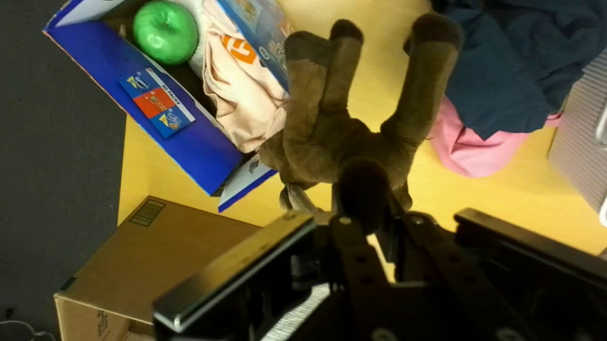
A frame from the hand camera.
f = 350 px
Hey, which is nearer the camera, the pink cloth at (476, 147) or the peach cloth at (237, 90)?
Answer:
It looks like the peach cloth is nearer.
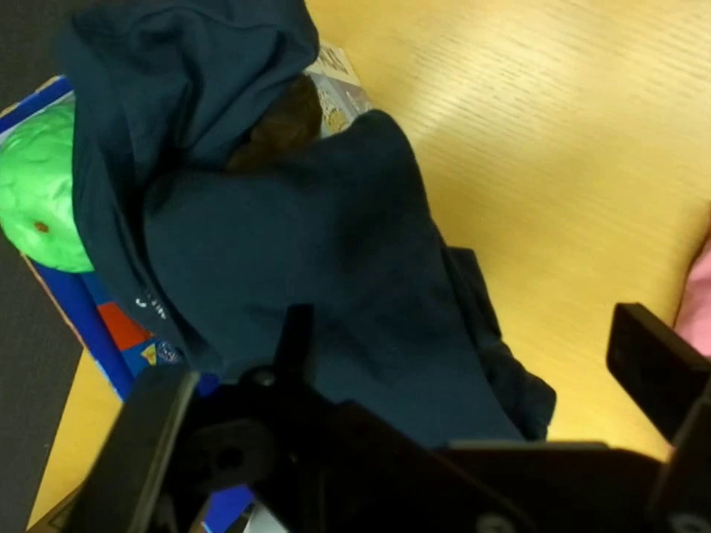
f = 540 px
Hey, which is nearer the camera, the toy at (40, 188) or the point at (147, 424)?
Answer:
It looks like the point at (147, 424) is nearer.
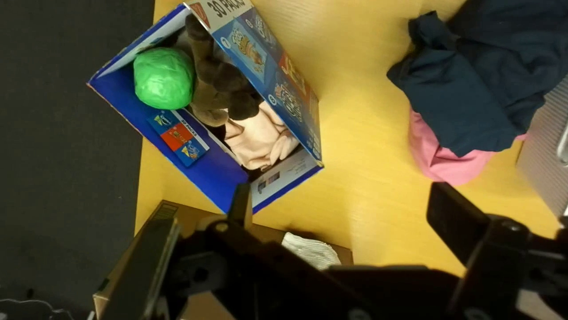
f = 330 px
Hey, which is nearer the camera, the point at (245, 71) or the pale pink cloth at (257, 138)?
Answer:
It looks like the point at (245, 71) is nearer.
